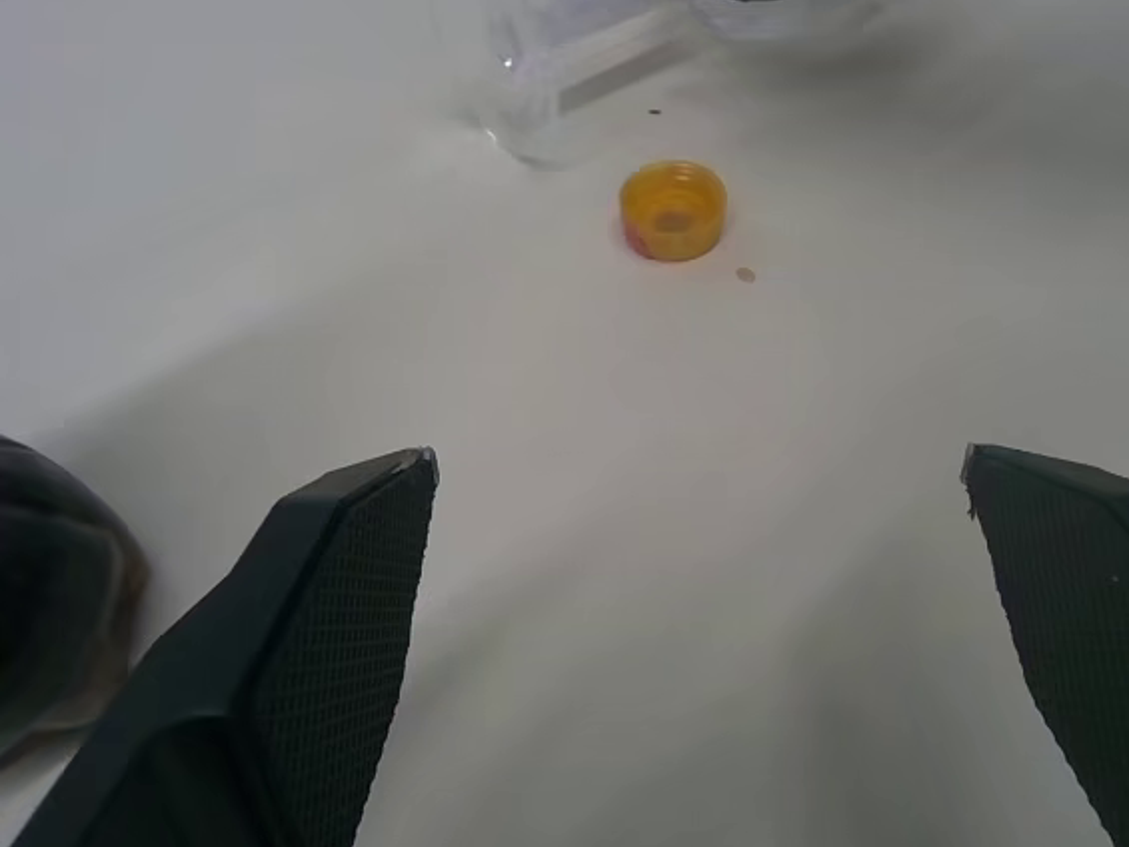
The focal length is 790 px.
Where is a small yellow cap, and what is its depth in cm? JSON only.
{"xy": [672, 200], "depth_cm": 22.2}
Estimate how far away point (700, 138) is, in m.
0.251
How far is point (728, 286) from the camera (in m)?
0.209
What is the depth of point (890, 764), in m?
0.116
